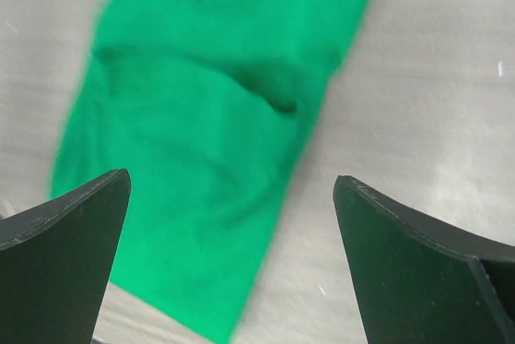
forward gripper travel left to the green cloth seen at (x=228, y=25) - 168 millimetres
end effector lateral offset to the green cloth - Left by 5 millimetres
